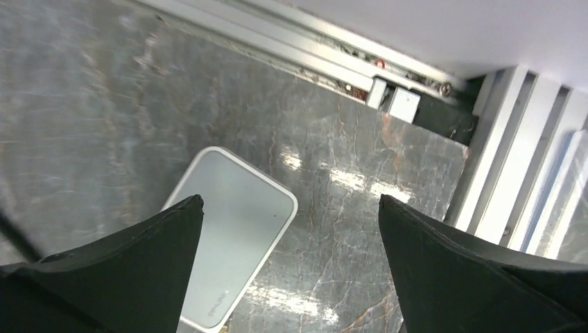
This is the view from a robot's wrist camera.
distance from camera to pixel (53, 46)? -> 0.183 meters
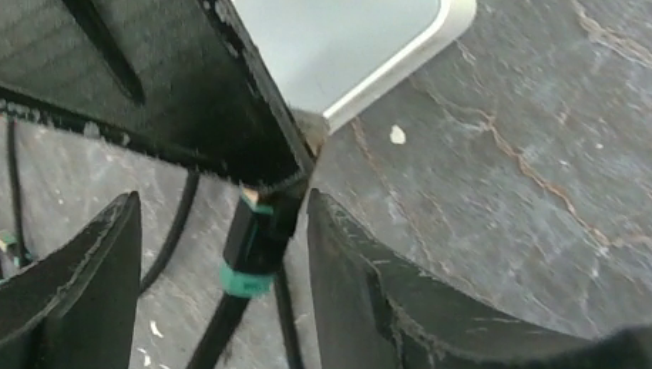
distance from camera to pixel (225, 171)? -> 0.122 meters
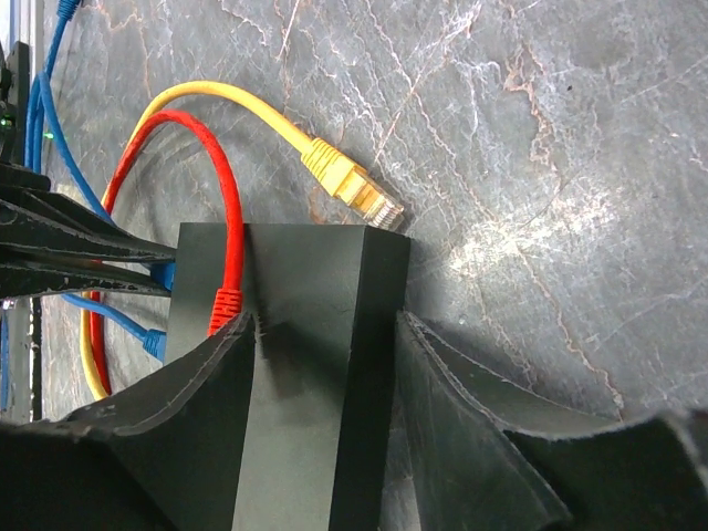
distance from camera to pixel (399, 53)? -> 0.168 meters
